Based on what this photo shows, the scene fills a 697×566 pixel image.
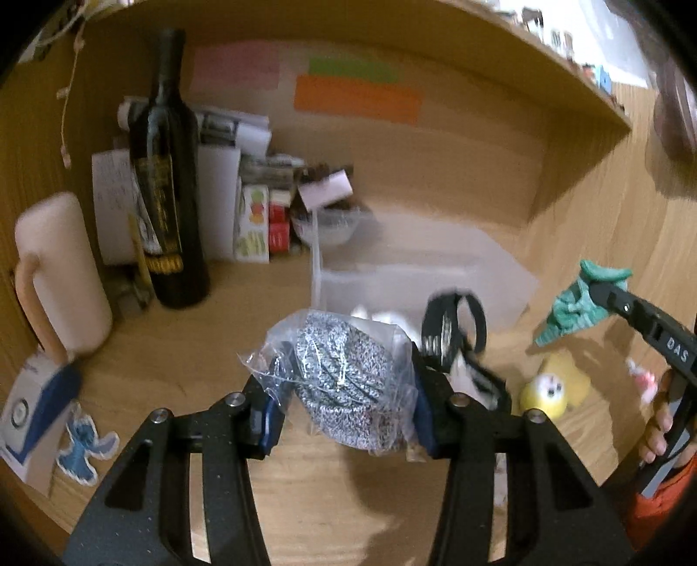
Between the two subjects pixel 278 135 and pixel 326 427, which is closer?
pixel 326 427

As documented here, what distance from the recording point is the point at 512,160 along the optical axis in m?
0.429

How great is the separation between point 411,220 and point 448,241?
7.4cm

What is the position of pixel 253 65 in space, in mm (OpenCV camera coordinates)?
(-145, -332, 292)

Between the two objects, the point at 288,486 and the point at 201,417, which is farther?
the point at 288,486

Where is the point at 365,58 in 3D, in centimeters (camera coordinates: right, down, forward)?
(2.8, -34.9, 31.0)

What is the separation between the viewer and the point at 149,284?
27.2 cm

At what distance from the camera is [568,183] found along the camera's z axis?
37.0 cm

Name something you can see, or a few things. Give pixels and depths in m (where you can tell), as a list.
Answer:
- bagged scourer (343, 383): 0.085 m
- cream mug (60, 270)
- wooden desk (183, 348): 0.214 m
- dark bottle (167, 173): 0.180 m
- clear bin (392, 278)
- black strap (453, 327): 0.173 m

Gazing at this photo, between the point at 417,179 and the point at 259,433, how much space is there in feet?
1.512

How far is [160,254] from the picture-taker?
21.1cm

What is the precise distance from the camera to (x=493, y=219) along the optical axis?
1.646 ft

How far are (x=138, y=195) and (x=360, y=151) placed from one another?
335 millimetres

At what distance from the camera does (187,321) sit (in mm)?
244

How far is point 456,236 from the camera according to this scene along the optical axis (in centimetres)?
37.9

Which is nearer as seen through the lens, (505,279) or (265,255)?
(505,279)

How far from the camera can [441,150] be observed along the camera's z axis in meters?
0.414

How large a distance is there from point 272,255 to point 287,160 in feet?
0.463
